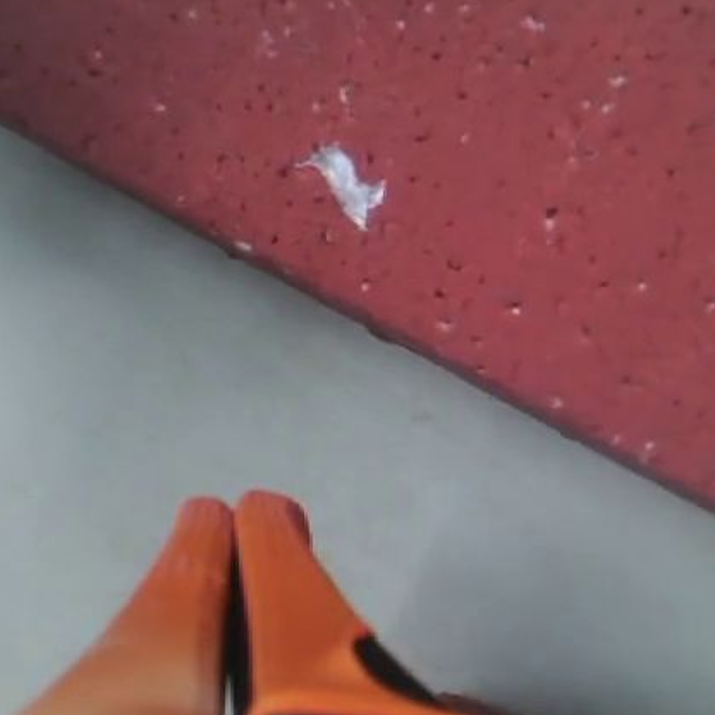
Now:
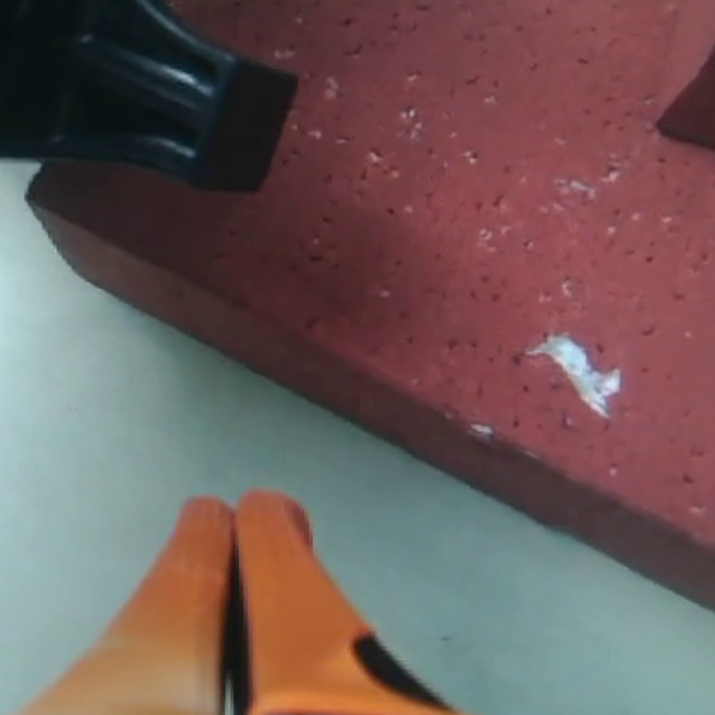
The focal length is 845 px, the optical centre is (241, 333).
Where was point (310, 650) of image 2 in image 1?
on the gripper
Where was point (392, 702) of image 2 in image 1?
on the gripper
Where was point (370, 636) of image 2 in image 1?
on the gripper
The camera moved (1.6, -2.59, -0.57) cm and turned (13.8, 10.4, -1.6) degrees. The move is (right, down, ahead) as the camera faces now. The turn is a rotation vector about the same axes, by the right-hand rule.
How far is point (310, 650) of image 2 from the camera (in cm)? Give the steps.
Same point in image 1: it moves with the camera, so can't triangulate
Depth by eye ≈ 7.8 cm
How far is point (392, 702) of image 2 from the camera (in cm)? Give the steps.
Same point in image 1: it moves with the camera, so can't triangulate
Depth by eye ≈ 7.0 cm
